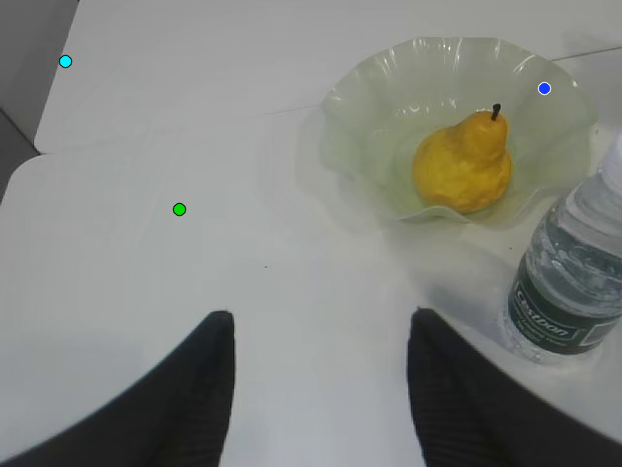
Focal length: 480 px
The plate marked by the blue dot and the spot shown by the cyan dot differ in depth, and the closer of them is the plate marked by the blue dot.
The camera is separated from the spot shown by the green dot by 44.1 cm.
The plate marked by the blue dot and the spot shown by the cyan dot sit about 56.1 cm from each other.
